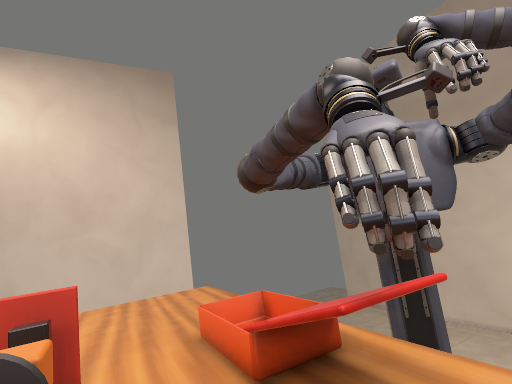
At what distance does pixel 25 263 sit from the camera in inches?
78.40

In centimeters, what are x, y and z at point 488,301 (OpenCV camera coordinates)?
(175.7, 82.7, 215.6)

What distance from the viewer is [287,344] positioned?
35.4cm

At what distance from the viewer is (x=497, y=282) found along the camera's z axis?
2101 mm

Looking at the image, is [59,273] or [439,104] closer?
[59,273]

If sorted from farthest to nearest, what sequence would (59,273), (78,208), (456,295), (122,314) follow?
(456,295) → (78,208) → (59,273) → (122,314)

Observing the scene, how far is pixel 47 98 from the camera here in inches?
88.68

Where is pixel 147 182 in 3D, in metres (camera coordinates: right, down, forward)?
(-0.943, -0.083, 2.480)

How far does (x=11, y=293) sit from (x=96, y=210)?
2.436ft

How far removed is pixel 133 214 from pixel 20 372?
239.8 centimetres

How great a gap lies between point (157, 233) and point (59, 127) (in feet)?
3.717

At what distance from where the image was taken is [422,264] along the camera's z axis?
92.0 centimetres

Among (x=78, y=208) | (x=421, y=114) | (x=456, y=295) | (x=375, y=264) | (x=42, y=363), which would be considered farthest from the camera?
(x=375, y=264)

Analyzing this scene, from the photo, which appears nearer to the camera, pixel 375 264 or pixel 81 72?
pixel 81 72

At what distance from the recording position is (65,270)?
2089 mm

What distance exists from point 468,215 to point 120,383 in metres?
2.635

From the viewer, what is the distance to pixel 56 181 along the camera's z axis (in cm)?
217.1

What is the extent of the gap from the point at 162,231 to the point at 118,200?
43.7 cm

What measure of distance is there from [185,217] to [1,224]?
1.274 metres

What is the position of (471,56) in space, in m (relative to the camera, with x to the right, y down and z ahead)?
(0.334, -0.210, 0.442)

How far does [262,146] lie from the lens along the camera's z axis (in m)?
0.521

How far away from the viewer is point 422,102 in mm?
2525

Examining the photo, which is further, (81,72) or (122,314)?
(81,72)
